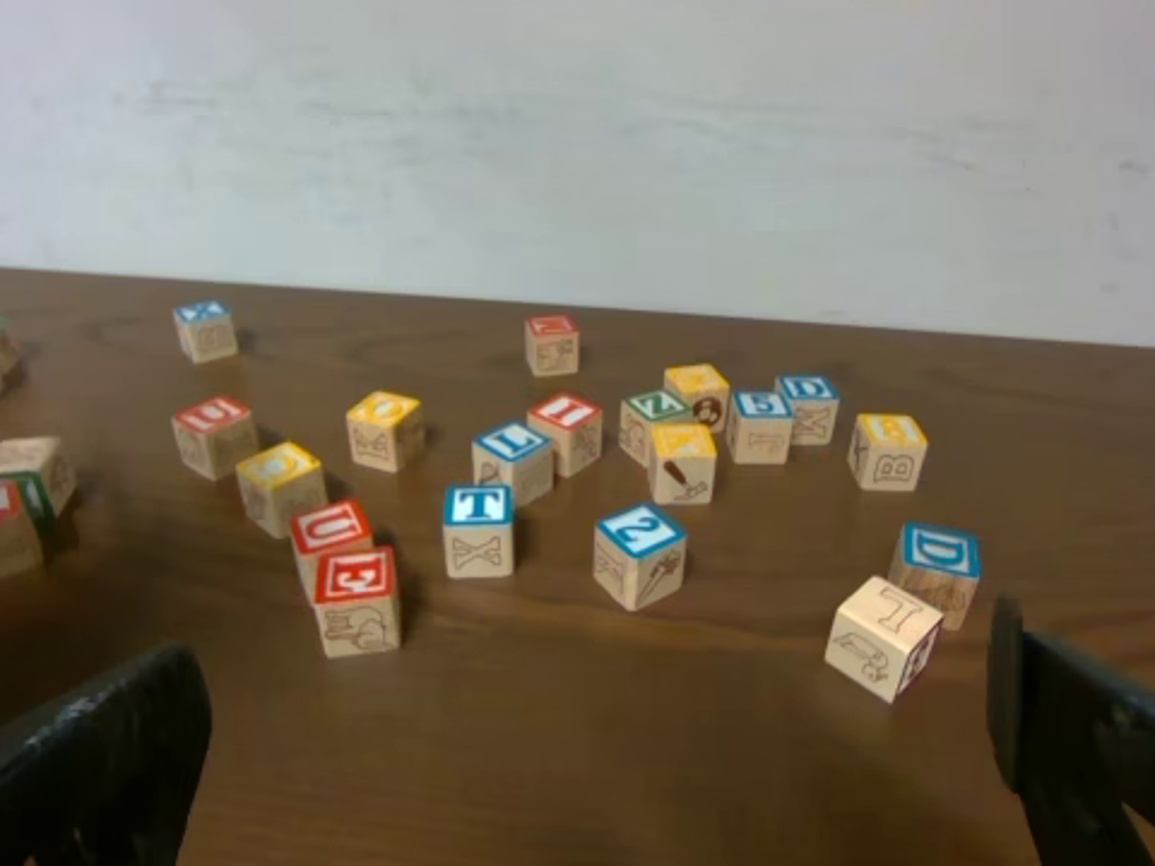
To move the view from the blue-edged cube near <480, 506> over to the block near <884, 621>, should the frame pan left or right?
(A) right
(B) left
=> A
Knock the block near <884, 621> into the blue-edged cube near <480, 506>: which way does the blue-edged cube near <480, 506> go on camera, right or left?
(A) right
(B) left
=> B
